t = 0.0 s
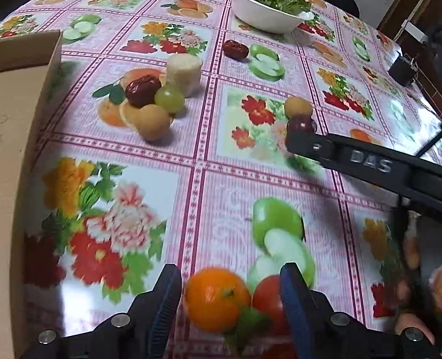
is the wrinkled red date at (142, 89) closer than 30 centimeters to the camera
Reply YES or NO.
YES
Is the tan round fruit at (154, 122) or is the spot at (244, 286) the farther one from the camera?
the tan round fruit at (154, 122)
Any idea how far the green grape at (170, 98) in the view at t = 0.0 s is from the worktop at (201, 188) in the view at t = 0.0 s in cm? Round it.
approx. 8 centimeters
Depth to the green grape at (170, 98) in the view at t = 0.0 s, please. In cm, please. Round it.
approx. 20 centimeters
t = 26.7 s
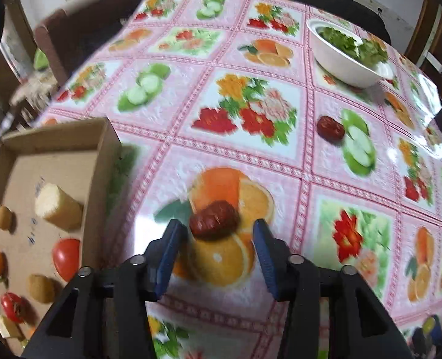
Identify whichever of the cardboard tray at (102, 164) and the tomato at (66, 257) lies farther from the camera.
the cardboard tray
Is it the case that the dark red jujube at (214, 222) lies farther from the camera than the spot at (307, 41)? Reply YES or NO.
NO
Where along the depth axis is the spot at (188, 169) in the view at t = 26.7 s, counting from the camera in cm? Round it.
approx. 15 centimeters
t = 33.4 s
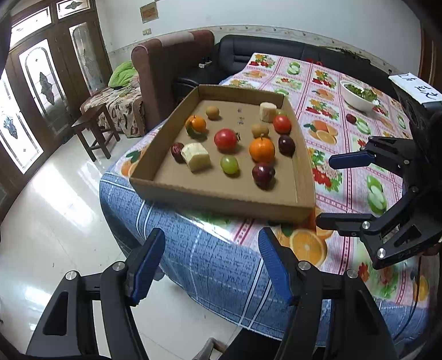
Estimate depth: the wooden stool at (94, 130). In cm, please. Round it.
approx. 126 centimeters
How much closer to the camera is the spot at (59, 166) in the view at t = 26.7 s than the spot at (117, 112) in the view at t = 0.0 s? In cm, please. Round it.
6 centimeters
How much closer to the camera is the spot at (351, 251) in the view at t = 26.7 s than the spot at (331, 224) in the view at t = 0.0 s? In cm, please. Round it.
7 centimeters
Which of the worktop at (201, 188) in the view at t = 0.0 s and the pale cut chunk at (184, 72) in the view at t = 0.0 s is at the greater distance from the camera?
the pale cut chunk
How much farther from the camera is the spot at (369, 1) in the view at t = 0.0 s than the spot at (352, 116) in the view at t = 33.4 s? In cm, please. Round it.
88 centimeters
